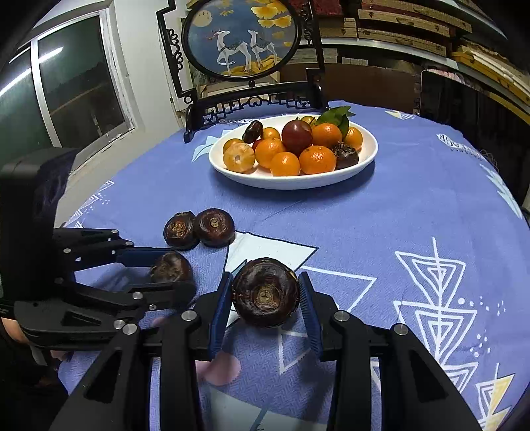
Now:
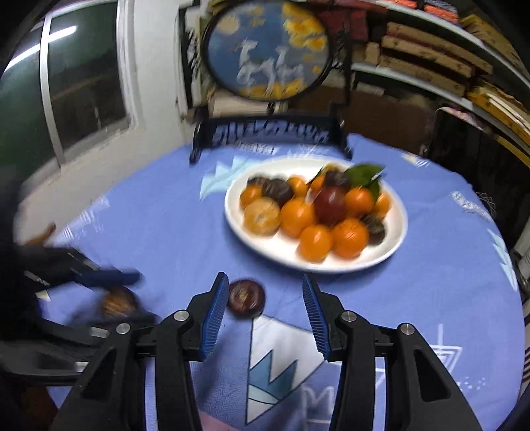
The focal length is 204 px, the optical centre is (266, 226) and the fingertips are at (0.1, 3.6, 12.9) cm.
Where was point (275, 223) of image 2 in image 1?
[252, 162]
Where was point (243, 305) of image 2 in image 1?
[217, 230]
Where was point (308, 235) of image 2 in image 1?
[277, 160]
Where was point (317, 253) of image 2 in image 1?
[287, 172]
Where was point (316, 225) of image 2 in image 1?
[284, 152]
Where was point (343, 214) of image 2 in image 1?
[309, 140]
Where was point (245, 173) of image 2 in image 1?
[230, 134]
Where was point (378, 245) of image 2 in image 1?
[348, 167]
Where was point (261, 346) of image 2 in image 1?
[236, 255]
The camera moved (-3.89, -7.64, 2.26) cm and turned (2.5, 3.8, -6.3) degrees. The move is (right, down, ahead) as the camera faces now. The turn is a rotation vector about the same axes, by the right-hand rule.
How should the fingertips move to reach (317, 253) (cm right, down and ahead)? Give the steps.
In image 1: (287, 172)
Lens distortion: small
Without the rotation = (287, 172) rotated by (-2.5, -3.8, 6.3) degrees = (278, 184)
Disparity in y = 184 - 253 = -69 px
Pixels from centre = 184 - 226 = -42 px
Depth = (focal length * move down - pixels from centre * move ahead) / disparity = (204 * (-7.64) - (-42) * 2.26) / (-69) = (-1558.56 - (-94.92)) / (-69) = -1463.64 / (-69) = 21.2 cm
Right of the camera = (x - centre x) * depth / focal length = (317 - 266) * 21.2 / 204 = 5.3 cm
Down from the camera = (y - centre y) * depth / focal length = (253 - 226) * 21.2 / 204 = 2.8 cm
Offset = (right, down, depth) - fingertips = (5.3, 2.8, 21.2) - (0.1, 3.6, 12.9) = (5.2, -0.8, 8.3) cm
Between the fingers? no
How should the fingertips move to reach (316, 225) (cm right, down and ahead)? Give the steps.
In image 1: (284, 152)
Lens distortion: small
Without the rotation = (284, 152) rotated by (-2.5, -3.8, 6.3) degrees = (278, 164)
Disparity in y = 164 - 225 = -61 px
Pixels from centre = 164 - 226 = -62 px
Depth = (focal length * move down - pixels from centre * move ahead) / disparity = (204 * (-7.64) - (-62) * 2.26) / (-61) = (-1558.56 - (-140.12)) / (-61) = -1418.44 / (-61) = 23.3 cm
Right of the camera = (x - centre x) * depth / focal length = (316 - 266) * 23.3 / 204 = 5.7 cm
Down from the camera = (y - centre y) * depth / focal length = (225 - 226) * 23.3 / 204 = -0.1 cm
Offset = (right, down, depth) - fingertips = (5.7, -0.1, 23.3) - (0.1, 3.6, 12.9) = (5.6, -3.7, 10.4) cm
Between the fingers? no
